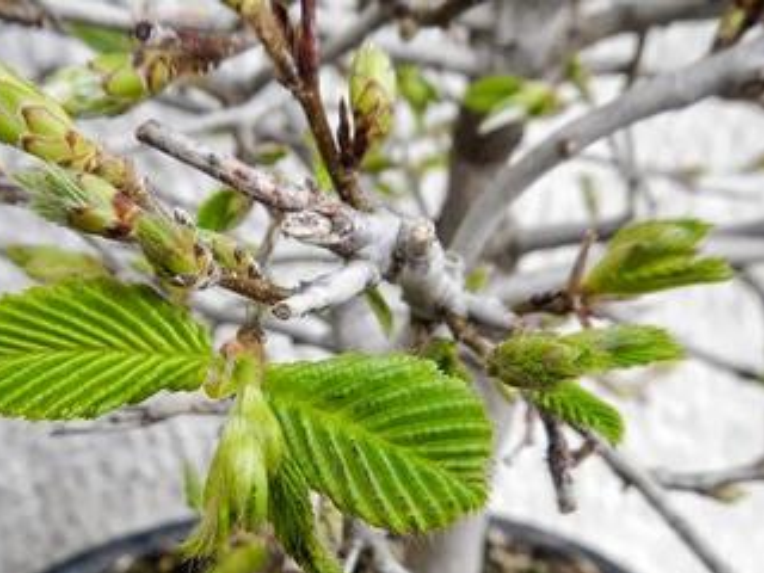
the pointed bud at [79, 201] width estimate (millimeters):
7
the pointed bud at [79, 201] end-to-end length (millimeters):
15
depth reading for the green leaf at [75, 352] (millimeters):
214
